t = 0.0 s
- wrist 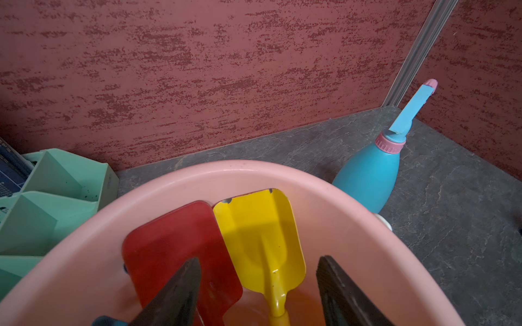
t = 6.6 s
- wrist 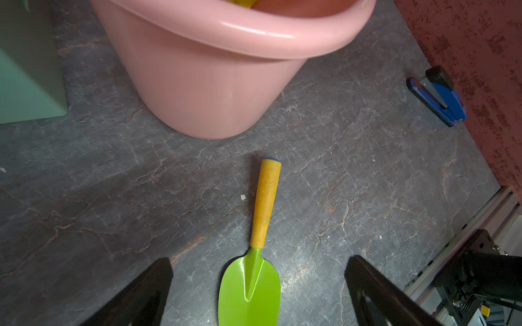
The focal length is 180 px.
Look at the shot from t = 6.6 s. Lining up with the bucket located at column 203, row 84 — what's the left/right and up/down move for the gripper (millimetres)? left: 38 and up: 75
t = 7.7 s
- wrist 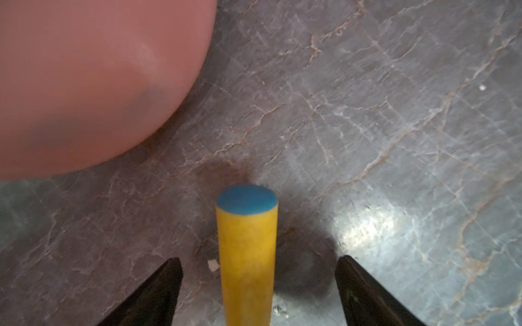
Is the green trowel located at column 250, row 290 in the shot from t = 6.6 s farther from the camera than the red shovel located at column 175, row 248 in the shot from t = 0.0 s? Yes
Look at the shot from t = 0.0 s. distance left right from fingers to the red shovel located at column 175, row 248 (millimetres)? left: 62
